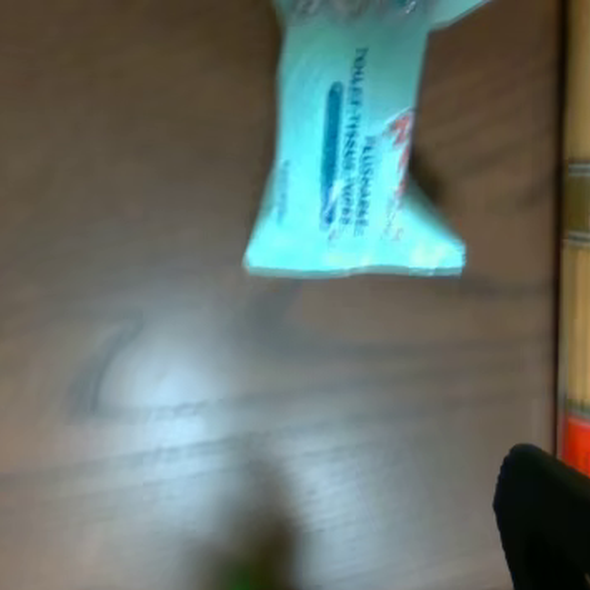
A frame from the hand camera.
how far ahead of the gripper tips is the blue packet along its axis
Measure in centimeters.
Counting only the direction the gripper points, the blue packet is ahead of the jaw tips by 12.5 cm.
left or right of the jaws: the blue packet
Relative to my fingers, the blue packet is on my right.
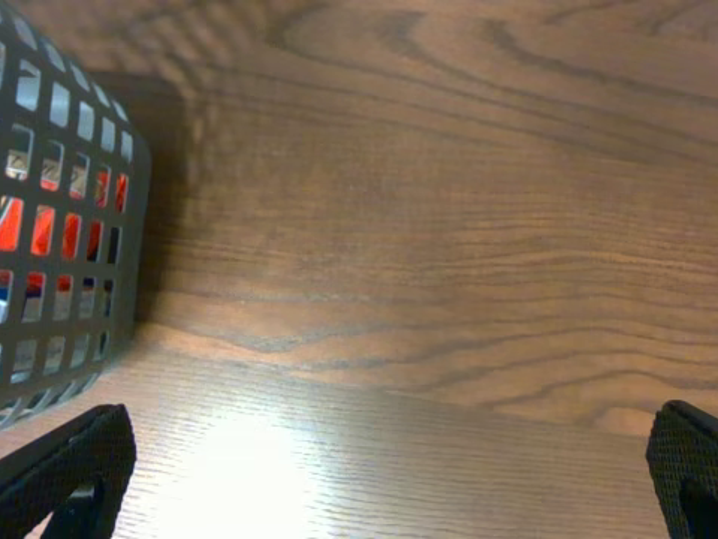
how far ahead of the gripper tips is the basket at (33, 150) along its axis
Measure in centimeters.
Counting only the direction the gripper points, the basket is ahead of the jaw tips by 17.4 cm.
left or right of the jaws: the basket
Relative to my fingers, the basket is on my left.
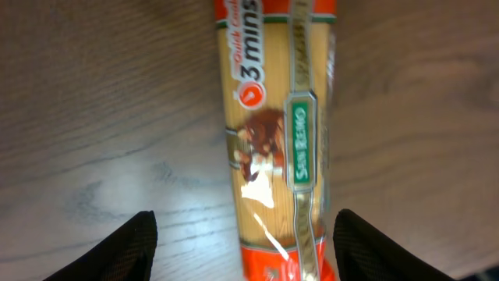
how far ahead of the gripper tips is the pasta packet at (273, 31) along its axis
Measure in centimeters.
Counting only the direction the gripper points, the pasta packet is ahead of the jaw tips by 10.6 cm.
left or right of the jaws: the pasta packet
Relative to my fingers, the pasta packet is on my right.
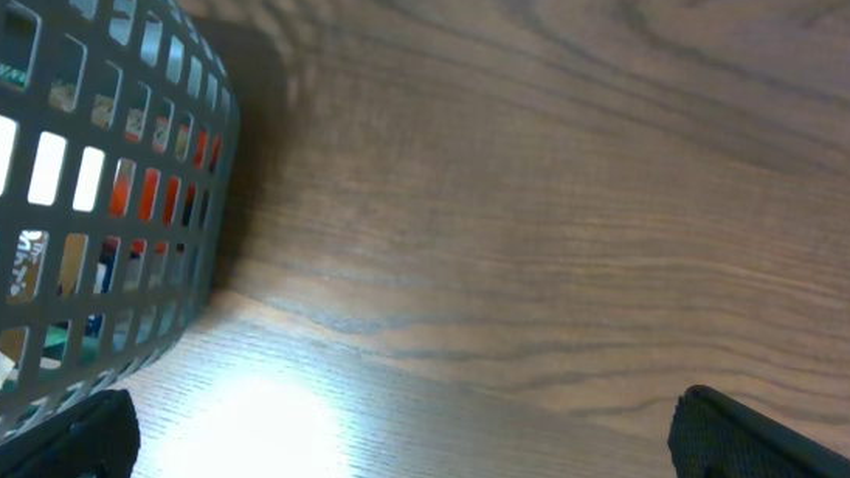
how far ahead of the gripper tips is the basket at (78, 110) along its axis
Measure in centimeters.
Counting only the direction the gripper points, the basket is ahead of the jaw tips by 12.1 cm.
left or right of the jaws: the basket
Relative to my fingers, the basket is on my left.
